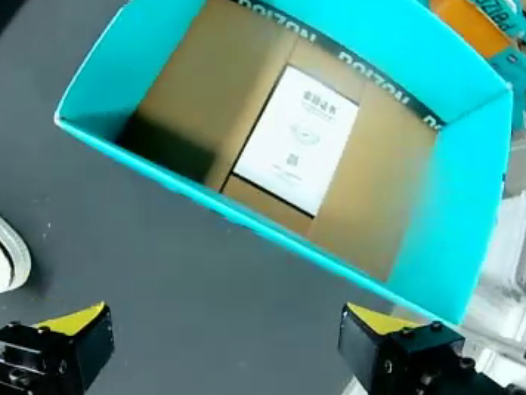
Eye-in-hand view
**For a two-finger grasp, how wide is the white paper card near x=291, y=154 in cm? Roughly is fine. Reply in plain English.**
My estimate is 11 cm.

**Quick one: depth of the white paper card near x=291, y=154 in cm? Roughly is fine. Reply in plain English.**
37 cm, roughly.

